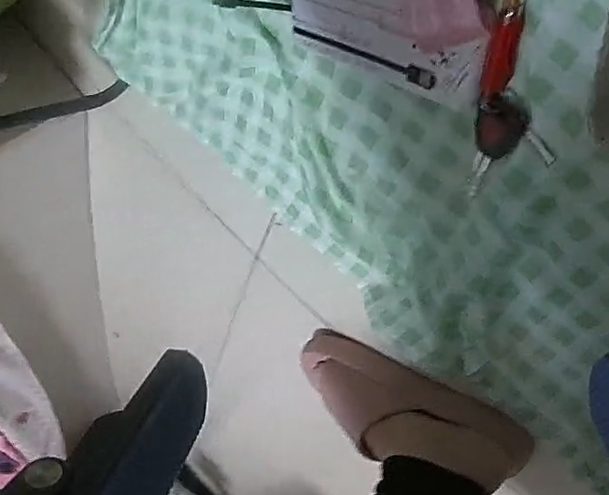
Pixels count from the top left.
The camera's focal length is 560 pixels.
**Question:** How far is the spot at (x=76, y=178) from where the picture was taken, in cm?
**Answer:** 80.2

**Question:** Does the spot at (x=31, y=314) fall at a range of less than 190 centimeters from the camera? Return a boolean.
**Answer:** True

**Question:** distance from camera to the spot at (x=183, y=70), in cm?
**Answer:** 48.2

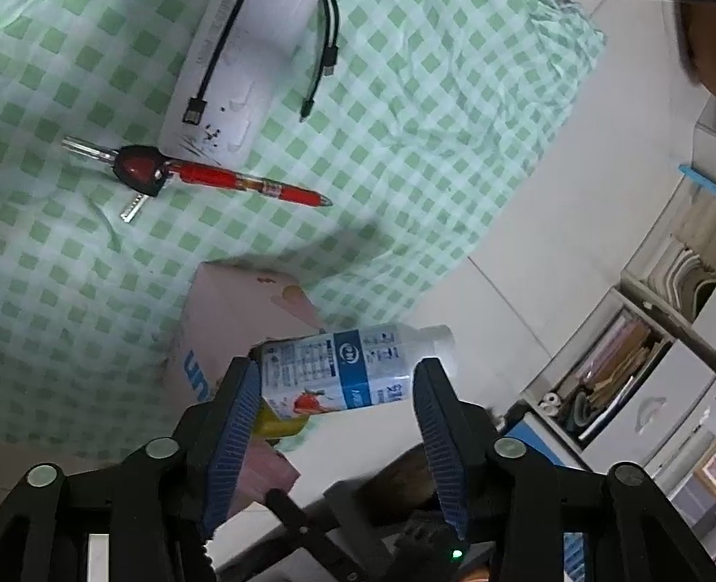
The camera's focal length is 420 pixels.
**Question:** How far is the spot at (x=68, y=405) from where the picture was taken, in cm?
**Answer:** 35.2

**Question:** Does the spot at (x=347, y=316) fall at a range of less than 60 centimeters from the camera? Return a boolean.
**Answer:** True

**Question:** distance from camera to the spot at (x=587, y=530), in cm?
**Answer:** 6.6

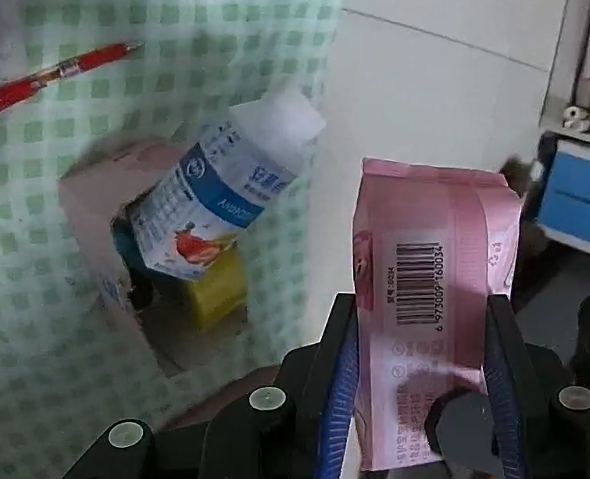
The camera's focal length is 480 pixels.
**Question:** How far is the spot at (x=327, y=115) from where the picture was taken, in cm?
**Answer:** 56.9

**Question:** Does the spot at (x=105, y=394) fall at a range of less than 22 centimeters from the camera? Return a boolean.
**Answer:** False

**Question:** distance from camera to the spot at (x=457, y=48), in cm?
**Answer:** 68.1

